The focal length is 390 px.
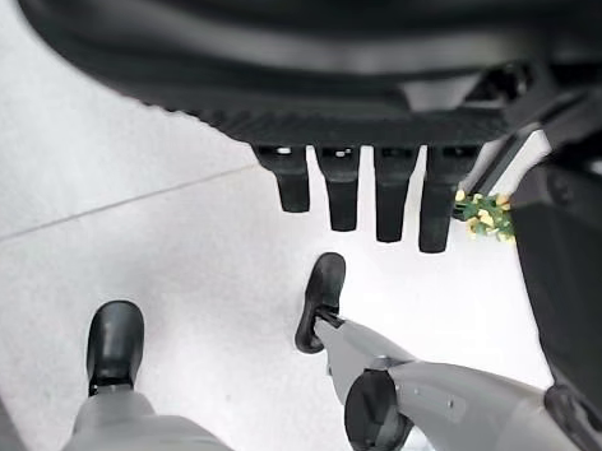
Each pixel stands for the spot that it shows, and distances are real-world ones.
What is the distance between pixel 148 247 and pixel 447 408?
19.72 inches

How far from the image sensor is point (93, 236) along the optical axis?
0.611m

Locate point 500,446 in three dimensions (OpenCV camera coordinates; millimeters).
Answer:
(131, 146, 226)

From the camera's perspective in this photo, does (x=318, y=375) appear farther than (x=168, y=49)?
Yes

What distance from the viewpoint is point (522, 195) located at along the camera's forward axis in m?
0.065

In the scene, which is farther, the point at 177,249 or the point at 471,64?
the point at 177,249

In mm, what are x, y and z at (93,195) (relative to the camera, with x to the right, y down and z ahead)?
(-291, -40, 615)

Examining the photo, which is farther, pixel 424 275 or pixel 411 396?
pixel 424 275

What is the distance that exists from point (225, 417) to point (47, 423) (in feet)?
0.785

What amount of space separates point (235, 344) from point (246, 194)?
254mm

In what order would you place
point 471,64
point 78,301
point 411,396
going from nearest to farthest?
point 471,64, point 411,396, point 78,301

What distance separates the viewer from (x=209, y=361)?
64.5 cm

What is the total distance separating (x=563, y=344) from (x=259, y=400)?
2.203ft

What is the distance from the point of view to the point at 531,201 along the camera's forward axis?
0.063 metres

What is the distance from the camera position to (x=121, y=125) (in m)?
0.629

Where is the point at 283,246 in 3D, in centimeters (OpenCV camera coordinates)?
(-2.8, 3.7, 69.0)

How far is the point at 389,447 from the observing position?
13.93 inches

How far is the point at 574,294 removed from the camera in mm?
60

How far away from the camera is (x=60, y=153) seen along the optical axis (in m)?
0.605

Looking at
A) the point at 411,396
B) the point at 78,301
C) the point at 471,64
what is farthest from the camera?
the point at 78,301

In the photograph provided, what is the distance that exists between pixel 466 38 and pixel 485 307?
886 millimetres

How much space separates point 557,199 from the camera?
0.188 feet

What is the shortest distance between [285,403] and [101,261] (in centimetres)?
37.2
